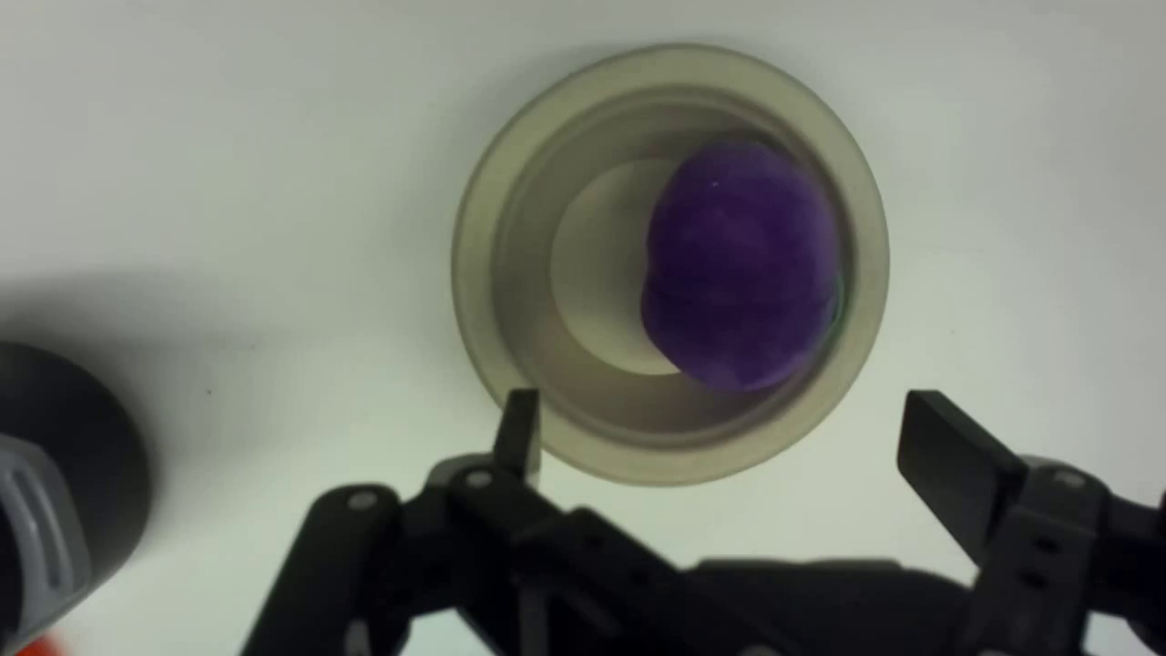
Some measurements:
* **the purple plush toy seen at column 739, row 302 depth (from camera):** 8.6in
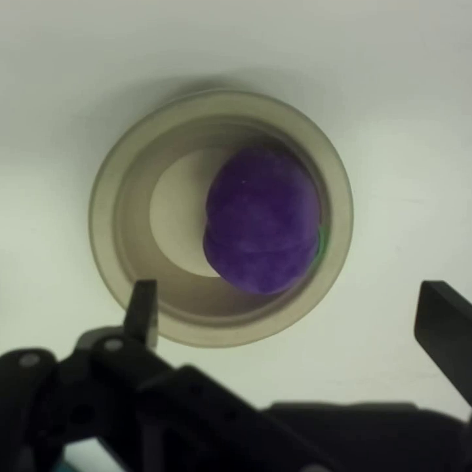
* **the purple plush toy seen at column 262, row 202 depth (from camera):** 10.1in
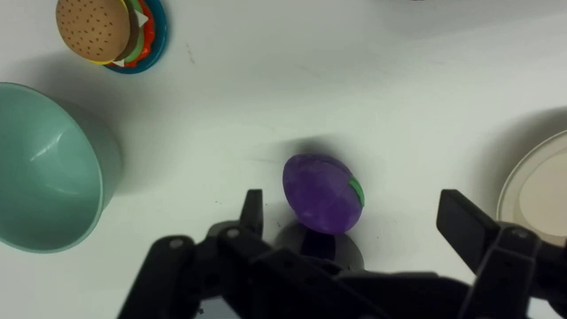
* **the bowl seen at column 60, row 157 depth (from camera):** 15.1in
